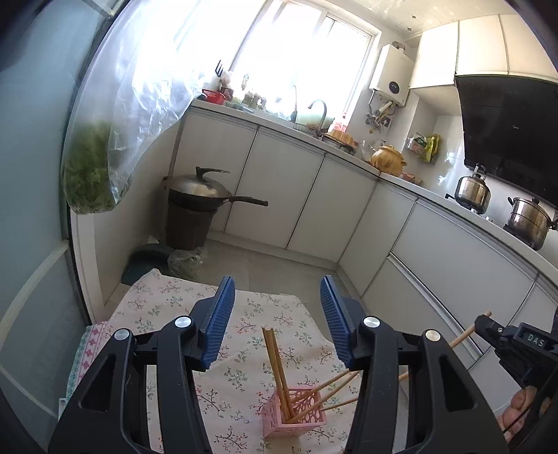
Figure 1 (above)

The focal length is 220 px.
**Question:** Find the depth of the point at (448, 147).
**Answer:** 122.2 cm

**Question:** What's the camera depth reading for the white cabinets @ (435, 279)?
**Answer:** 70.2 cm

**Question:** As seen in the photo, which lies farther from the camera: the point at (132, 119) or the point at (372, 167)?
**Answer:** The point at (372, 167)

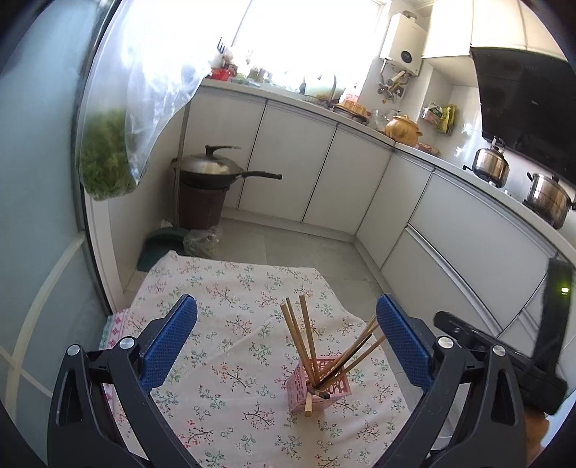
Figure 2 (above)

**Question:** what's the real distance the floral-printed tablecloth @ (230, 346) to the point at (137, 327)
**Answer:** 19.8 cm

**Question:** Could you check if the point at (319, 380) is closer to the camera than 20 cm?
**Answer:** Nope

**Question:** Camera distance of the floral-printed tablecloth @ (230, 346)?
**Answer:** 39.3 cm

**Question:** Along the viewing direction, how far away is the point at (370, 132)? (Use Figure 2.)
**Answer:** 112.4 cm

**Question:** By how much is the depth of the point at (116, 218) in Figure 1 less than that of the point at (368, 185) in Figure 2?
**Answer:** 73.1 cm

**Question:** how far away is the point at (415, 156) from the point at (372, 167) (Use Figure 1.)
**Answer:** 62.7 cm

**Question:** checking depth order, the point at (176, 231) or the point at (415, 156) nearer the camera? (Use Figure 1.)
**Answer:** The point at (176, 231)

